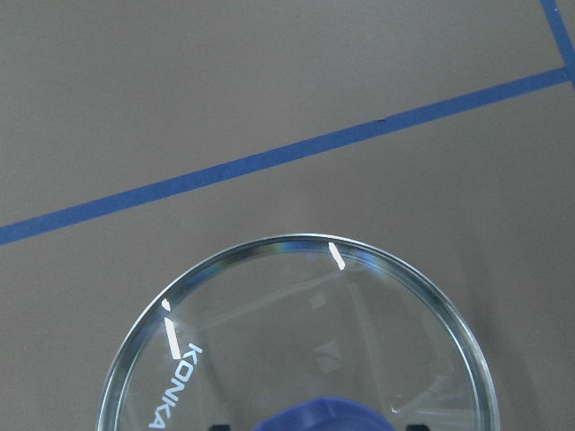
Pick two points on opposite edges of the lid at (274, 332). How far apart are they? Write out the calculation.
Physical size ~ 17.0 cm
Edges: (129, 332), (470, 332)
Apparent size = 470 - 129 = 341 px
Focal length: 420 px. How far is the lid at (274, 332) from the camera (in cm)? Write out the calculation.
Depth = focal length * physical size / apparent size = 420 * 17.0 / 341 = 20.9 cm
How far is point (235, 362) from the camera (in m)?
0.225
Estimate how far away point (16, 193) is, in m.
0.239
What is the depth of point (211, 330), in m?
0.225
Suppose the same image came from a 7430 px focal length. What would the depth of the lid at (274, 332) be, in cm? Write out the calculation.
Depth = focal length * physical size / apparent size = 7430 * 17.0 / 341 = 370.4 cm
